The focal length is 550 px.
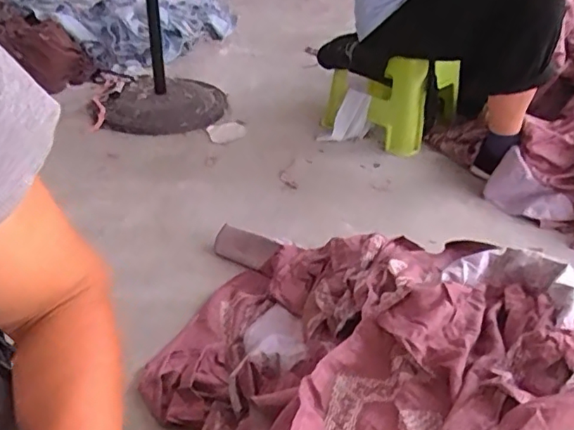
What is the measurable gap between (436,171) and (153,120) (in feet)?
2.611

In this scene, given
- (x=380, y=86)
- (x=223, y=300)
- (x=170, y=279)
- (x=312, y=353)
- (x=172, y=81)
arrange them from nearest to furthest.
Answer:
1. (x=312, y=353)
2. (x=223, y=300)
3. (x=170, y=279)
4. (x=380, y=86)
5. (x=172, y=81)

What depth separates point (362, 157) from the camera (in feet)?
4.745

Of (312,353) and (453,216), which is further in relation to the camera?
(453,216)

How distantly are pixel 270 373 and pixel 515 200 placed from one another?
2.781ft

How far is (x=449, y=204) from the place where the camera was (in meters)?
1.295

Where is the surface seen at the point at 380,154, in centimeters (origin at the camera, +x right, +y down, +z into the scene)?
(24.9, -16.2, 147.3)

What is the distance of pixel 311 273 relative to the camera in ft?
3.243

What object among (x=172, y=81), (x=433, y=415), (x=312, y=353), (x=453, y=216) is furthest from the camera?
(x=172, y=81)

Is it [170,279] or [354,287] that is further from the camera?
[170,279]

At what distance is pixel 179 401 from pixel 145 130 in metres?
0.955

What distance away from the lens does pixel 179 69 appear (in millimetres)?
1890

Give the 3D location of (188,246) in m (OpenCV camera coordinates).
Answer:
(-0.210, 0.067, 1.174)

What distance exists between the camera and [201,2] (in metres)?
2.358

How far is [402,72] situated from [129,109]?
2.512 feet

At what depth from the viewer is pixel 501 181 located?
1.302m

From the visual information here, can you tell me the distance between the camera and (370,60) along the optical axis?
56.68 inches

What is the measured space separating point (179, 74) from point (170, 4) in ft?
1.446

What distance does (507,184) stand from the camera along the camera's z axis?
1.290 meters

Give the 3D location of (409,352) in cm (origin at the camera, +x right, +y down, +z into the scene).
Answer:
(9.4, 10.6, 42.6)

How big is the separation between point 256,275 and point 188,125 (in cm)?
67.9

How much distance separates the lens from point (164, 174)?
1.445 metres

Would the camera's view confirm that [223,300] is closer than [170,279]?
Yes
